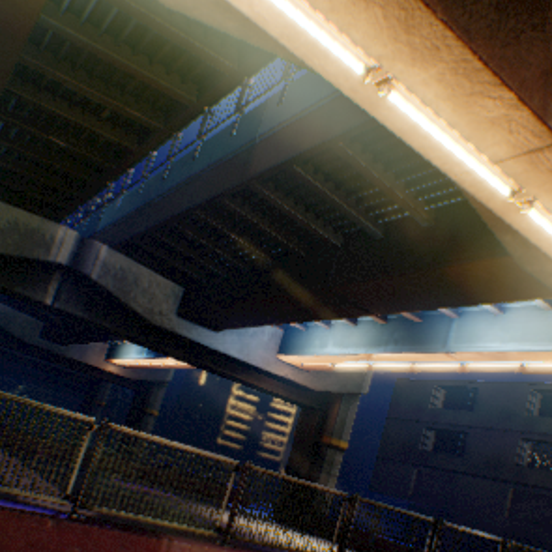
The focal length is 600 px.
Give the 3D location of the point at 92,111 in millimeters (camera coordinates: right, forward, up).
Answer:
(-4486, 15823, 3898)

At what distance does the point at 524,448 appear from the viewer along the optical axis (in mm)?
33514

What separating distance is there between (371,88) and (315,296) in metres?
12.0

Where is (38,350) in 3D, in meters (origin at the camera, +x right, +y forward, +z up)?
(-19.05, 48.73, -6.37)

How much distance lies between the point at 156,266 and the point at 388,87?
66.9 feet

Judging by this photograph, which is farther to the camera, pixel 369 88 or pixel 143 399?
pixel 143 399

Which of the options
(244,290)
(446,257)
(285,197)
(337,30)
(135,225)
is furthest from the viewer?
(135,225)

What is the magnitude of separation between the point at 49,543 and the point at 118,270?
61.5 feet

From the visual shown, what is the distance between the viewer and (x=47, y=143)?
17268mm

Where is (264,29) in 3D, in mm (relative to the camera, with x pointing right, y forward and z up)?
(-89, 6290, 2335)

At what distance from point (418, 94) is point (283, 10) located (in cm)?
161

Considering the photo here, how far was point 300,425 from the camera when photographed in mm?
31932

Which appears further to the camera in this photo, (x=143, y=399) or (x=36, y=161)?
(x=143, y=399)

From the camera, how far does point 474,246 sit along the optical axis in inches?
521

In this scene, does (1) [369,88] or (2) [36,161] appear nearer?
(1) [369,88]

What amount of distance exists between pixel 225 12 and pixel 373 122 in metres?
5.38

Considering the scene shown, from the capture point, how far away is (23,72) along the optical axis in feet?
48.6

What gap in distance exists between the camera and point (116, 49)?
12.8m

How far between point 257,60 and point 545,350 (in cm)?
1132

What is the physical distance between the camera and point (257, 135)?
54.5 ft

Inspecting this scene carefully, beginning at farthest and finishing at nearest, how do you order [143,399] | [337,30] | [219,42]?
[143,399] > [219,42] > [337,30]

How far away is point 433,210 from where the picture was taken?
14.8 metres

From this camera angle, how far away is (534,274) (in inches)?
422
